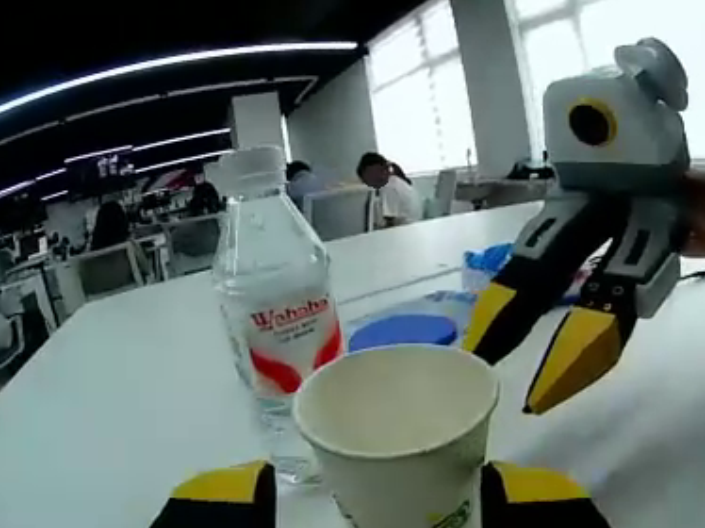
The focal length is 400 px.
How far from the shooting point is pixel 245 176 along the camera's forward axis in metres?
0.17

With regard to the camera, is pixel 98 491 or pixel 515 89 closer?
pixel 98 491

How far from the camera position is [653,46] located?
0.14 m

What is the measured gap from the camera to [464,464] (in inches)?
4.15

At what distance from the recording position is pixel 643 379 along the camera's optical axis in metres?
0.22

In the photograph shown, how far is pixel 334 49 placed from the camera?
4.72m

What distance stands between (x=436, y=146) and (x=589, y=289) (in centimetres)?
397.7

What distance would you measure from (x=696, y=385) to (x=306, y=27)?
4718 mm

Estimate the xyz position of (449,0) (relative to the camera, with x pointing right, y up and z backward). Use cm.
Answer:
(85.1, 250.5, -310.1)

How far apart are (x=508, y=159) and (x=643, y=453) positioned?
314.2cm

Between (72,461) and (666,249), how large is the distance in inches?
16.28

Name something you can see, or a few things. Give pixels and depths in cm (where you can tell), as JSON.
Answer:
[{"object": "paper cup", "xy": [396, 453], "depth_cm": 9.8}, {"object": "white table", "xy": [95, 434], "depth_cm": 27.2}, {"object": "water bottle", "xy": [270, 323]}]

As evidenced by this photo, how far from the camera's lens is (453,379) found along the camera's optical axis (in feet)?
0.46

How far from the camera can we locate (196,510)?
73 mm

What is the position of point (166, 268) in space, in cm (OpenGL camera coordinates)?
(-139.4, -2.4, -276.4)

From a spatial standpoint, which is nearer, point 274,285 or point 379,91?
point 274,285

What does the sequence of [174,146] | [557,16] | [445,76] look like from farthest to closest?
1. [174,146]
2. [445,76]
3. [557,16]

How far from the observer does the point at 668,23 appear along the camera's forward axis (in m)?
1.46
